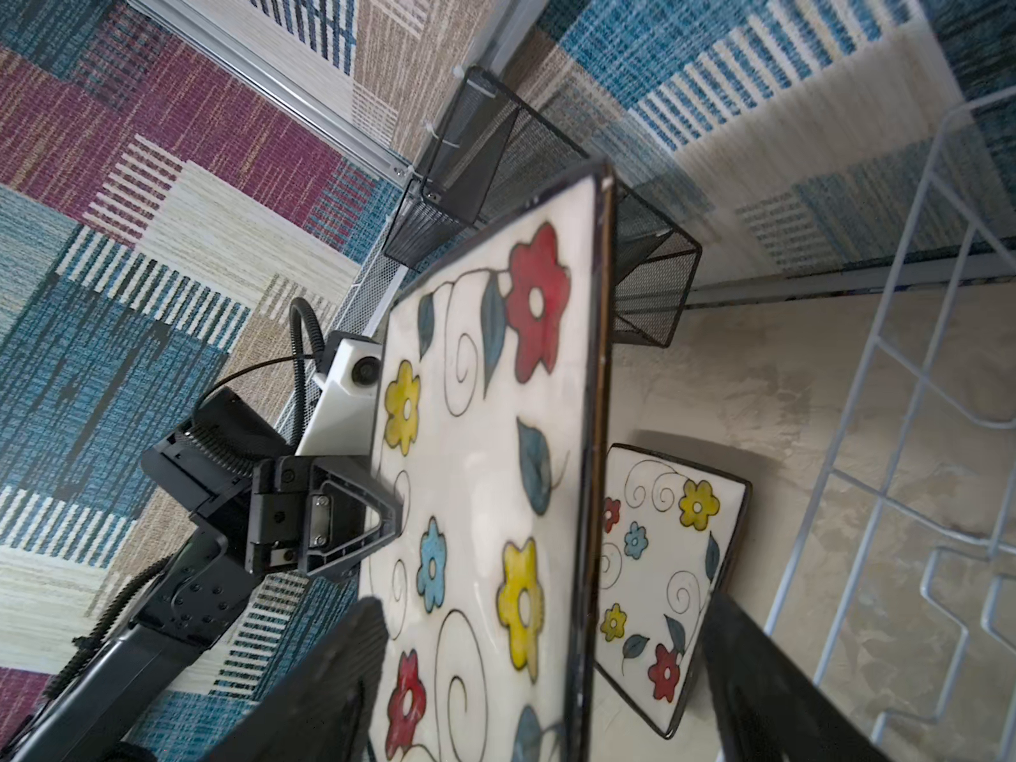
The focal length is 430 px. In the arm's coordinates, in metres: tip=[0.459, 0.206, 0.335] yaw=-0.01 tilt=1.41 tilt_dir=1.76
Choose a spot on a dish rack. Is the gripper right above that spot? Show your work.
Dish rack: at (983, 549)
Going straight down, the gripper lands: below the picture
Error right in the picture ≈ 0.053 m
Error up in the picture ≈ 0.107 m
Picture right, in the arm's axes = (cos(yaw), sin(yaw)) = (cos(-0.01), sin(-0.01)) = (1.000, -0.010)
Picture up, in the arm's axes = (-sin(yaw), cos(yaw)) = (0.010, 1.000)
Move = error right × picture right + error up × picture up = 0.053 × (1.000, -0.010) + 0.107 × (0.010, 1.000) = (0.054, 0.106) m
New position = tip + move = (0.459, 0.206) + (0.054, 0.106) = (0.513, 0.312) m
Distance to move = √(0.054² + 0.106²) = 0.119 m
Lined up (within 0.02 m)? 0.119 ≥ 0.02, so no
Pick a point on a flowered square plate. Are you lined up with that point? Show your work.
Flowered square plate: at (672, 506)
Going straight down, the gripper lands: below the picture
Error right in the picture ≈ -0.141 m
Error up in the picture ≈ 0.220 m
Picture right, in the arm's axes = (cos(yaw), sin(yaw)) = (cos(-0.01), sin(-0.01)) = (1.000, -0.010)
Picture up, in the arm's axes = (-sin(yaw), cos(yaw)) = (0.010, 1.000)
Move = error right × picture right + error up × picture up = -0.141 × (1.000, -0.010) + 0.220 × (0.010, 1.000) = (-0.139, 0.221) m
New position = tip + move = (0.459, 0.206) + (-0.139, 0.221) = (0.320, 0.427) m
Distance to move = √((-0.139)² + 0.221²) = 0.261 m
Lined up (within 0.02 m)? 0.261 ≥ 0.02, so no
